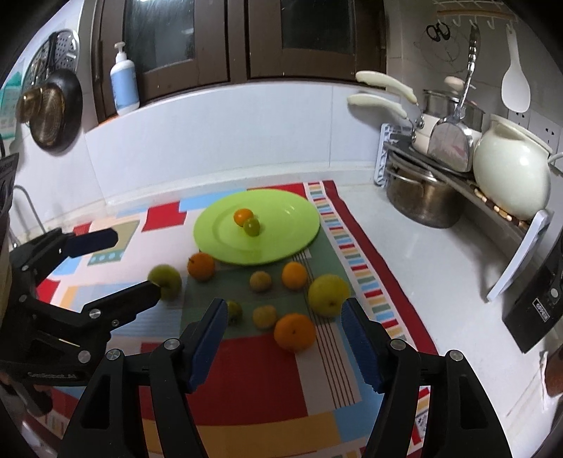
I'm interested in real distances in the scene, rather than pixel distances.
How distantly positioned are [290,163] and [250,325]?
368 mm

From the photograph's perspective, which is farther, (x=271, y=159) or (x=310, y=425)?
(x=271, y=159)

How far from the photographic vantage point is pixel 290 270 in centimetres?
26.9

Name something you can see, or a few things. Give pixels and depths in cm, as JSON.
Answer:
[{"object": "large orange", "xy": [294, 332], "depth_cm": 19.7}]

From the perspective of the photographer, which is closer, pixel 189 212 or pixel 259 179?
pixel 189 212

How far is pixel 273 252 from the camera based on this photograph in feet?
1.027

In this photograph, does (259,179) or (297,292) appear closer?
(297,292)

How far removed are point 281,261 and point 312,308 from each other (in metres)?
0.101

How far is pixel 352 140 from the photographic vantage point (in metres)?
0.458

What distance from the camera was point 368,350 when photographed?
75 mm

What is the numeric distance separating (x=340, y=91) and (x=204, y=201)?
38.9 centimetres

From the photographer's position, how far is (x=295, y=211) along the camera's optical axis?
15.81 inches

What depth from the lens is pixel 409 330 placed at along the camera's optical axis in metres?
0.218

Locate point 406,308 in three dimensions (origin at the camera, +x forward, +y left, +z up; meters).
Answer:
(0.243, -0.159, -0.087)

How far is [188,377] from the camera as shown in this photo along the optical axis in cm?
6.0

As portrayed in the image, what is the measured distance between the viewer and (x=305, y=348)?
19.8 cm

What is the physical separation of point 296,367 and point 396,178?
40.2cm

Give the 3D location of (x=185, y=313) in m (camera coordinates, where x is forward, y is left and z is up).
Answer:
(0.249, 0.128, -0.091)
